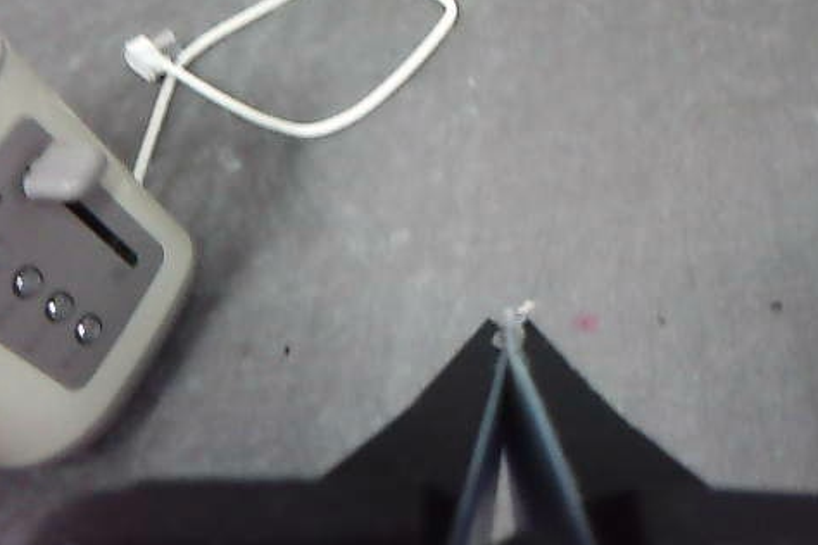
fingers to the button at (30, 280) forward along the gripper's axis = 0.184 m
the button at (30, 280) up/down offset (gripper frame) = 0.088 m down
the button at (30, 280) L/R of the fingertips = Left
